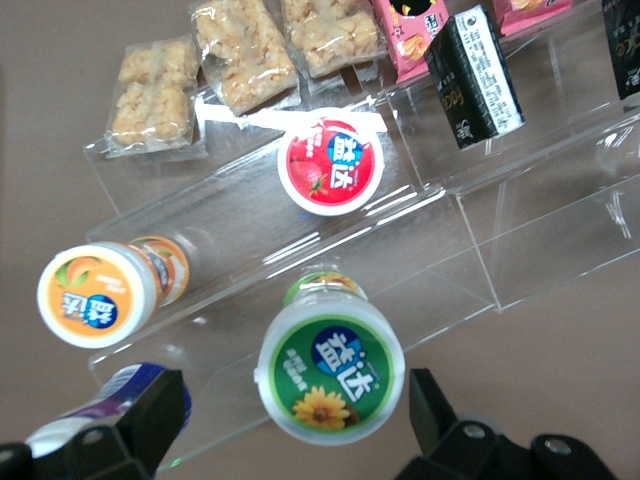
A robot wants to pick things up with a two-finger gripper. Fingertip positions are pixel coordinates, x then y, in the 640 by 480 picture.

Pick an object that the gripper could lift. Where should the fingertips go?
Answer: [[265, 153], [391, 183]]

